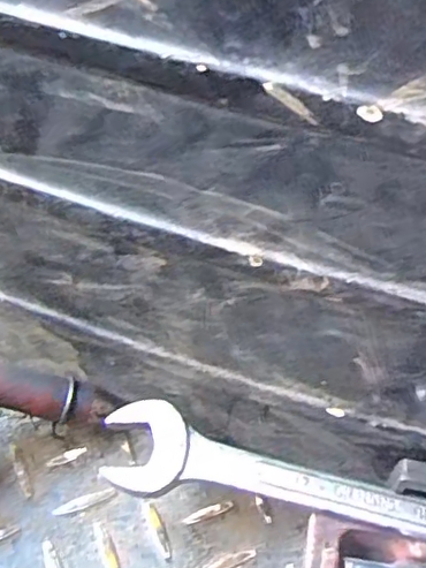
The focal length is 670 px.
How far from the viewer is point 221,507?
25.8 cm

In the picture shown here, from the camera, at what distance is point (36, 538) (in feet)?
0.809

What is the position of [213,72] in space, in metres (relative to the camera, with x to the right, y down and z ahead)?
(0.000, -0.045, 0.145)

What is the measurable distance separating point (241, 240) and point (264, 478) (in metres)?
0.098

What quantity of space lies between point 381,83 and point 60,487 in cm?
19.5

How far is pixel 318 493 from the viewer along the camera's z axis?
0.230 meters

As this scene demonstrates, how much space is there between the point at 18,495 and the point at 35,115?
153 mm

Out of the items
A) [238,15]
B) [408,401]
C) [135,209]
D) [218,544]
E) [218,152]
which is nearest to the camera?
[238,15]

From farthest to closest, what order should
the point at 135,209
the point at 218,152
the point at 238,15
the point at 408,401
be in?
the point at 408,401
the point at 135,209
the point at 218,152
the point at 238,15

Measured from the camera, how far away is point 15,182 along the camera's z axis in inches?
7.48

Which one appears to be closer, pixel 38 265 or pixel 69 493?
pixel 38 265

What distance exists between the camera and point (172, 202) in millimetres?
177

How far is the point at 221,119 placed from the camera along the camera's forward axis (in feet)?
0.505

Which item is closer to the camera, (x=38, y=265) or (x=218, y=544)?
(x=38, y=265)

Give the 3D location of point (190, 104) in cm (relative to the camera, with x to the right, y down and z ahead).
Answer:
(-0.5, -4.0, 15.3)

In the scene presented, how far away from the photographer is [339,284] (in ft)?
0.584

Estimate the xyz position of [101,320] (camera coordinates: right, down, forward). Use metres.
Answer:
(-0.038, 0.013, 0.229)

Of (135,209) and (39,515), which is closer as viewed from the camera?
(135,209)

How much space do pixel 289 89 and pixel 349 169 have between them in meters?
0.024

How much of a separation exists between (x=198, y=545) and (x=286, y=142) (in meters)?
0.164

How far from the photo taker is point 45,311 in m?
0.237

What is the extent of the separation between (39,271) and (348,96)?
0.122 metres

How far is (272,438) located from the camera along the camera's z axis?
253 mm
